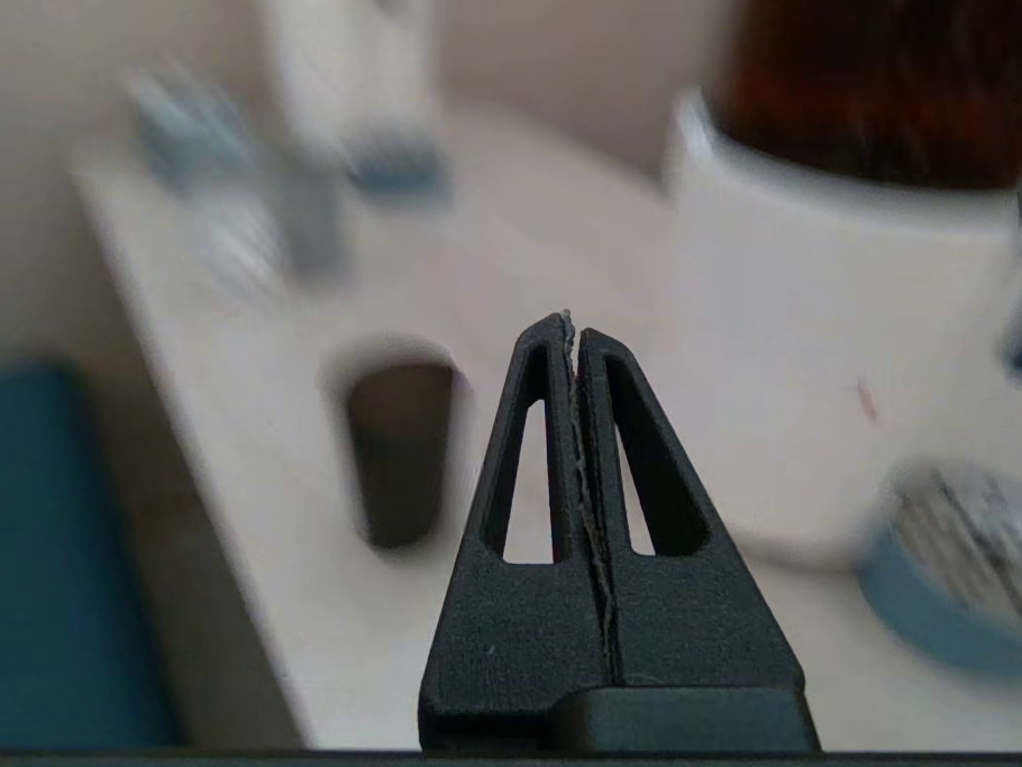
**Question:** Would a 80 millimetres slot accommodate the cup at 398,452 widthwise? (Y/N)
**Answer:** Y

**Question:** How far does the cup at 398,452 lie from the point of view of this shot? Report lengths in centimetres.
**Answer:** 40.9 centimetres

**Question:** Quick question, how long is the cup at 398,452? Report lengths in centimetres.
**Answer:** 11.9 centimetres

